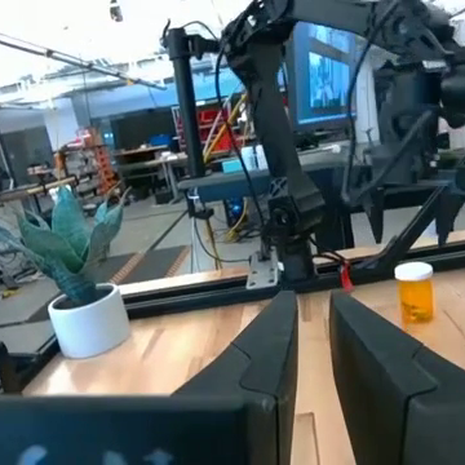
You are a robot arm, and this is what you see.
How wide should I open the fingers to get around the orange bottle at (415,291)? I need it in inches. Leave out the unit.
1.6
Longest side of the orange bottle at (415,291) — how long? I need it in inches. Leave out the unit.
2.9
